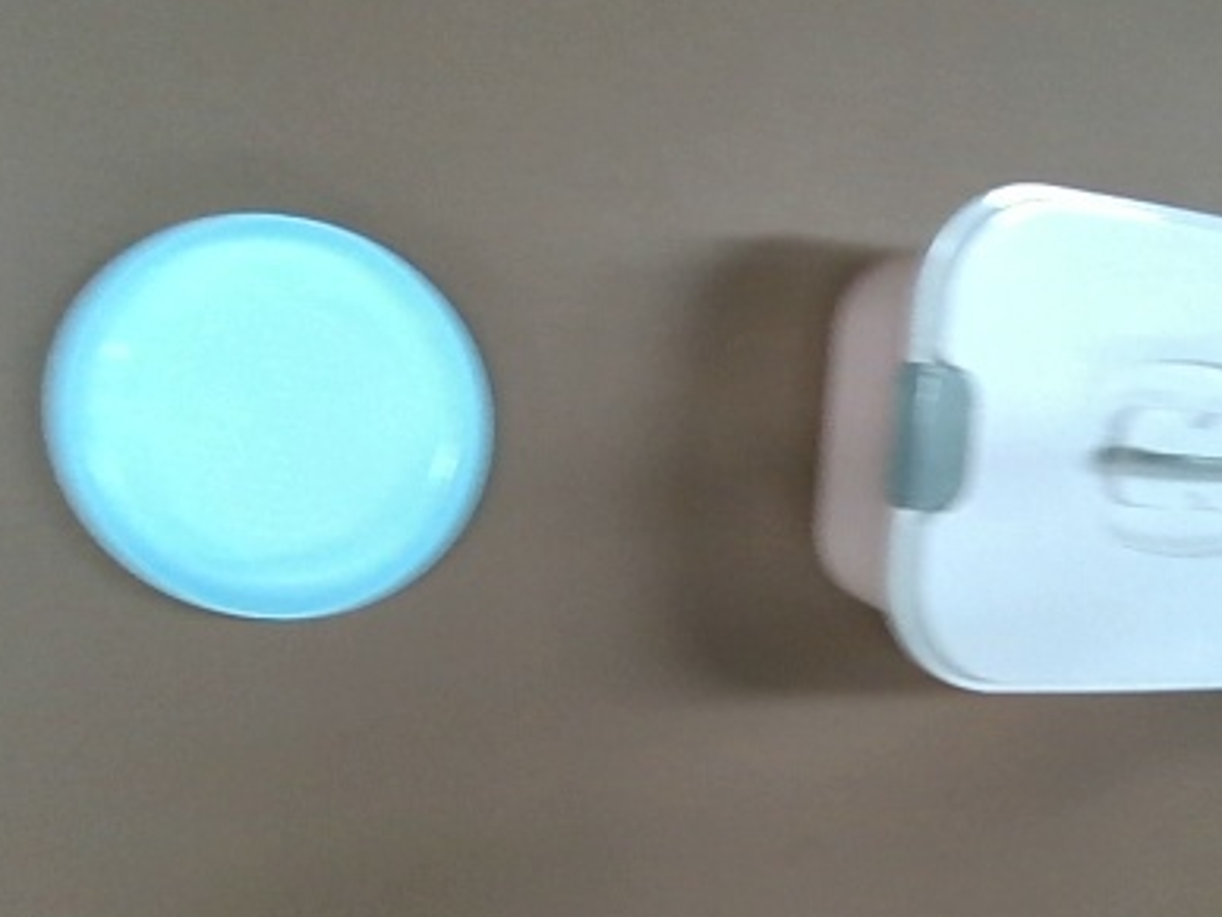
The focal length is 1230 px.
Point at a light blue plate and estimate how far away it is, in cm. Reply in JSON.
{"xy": [262, 389], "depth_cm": 57.0}
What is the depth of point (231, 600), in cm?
56.8
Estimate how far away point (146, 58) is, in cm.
53.1
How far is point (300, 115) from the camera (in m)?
0.560
